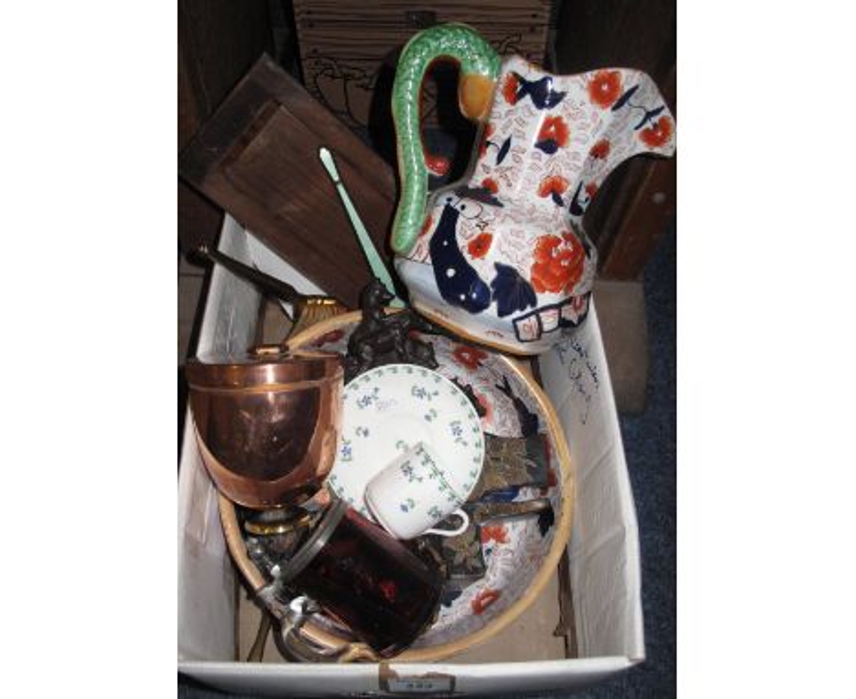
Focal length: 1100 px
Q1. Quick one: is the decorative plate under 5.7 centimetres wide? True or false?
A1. false

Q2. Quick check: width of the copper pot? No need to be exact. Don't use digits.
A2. thirteen centimetres

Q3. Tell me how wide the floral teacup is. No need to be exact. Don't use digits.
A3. nine centimetres

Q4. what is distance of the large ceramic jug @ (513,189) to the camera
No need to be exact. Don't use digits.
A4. ninety-five centimetres

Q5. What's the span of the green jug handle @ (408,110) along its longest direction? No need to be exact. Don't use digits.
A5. twenty centimetres

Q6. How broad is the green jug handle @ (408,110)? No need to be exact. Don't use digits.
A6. eight centimetres

